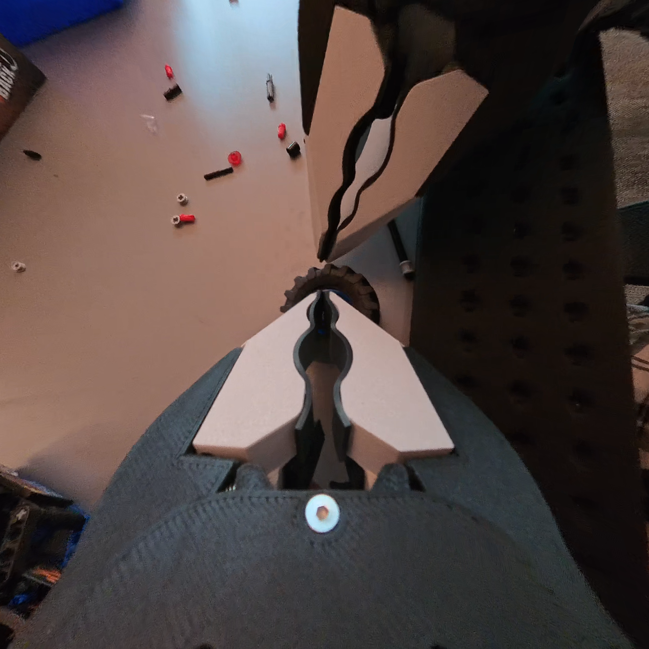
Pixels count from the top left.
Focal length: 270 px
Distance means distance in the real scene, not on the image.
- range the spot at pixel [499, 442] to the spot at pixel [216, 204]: 227 mm
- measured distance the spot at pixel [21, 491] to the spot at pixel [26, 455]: 63 mm
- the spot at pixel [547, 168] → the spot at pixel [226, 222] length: 205 mm
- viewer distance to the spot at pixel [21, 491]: 145 mm
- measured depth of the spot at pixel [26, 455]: 188 mm
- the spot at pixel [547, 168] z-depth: 151 mm
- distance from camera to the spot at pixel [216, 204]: 211 mm
